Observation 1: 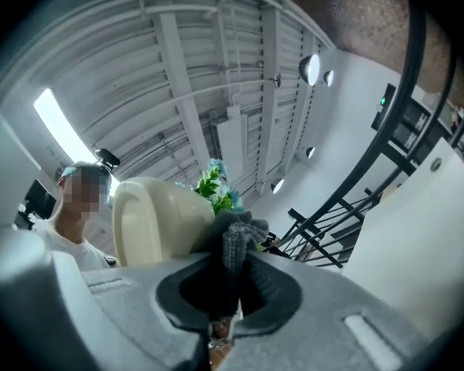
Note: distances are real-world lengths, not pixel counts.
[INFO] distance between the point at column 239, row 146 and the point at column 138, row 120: 174 centimeters
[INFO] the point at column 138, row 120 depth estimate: 116 centimeters
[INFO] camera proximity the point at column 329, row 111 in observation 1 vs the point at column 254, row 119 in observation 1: the point at column 254, row 119 in observation 1
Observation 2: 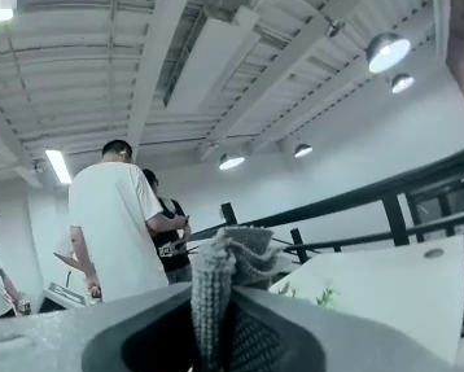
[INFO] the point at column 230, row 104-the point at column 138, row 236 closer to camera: the point at column 138, row 236
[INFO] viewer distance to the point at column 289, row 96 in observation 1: 286 centimeters
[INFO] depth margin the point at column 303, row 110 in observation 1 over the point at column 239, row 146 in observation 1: 105 centimeters
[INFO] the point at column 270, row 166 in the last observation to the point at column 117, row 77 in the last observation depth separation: 446 centimeters
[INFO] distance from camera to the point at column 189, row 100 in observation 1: 119 centimeters
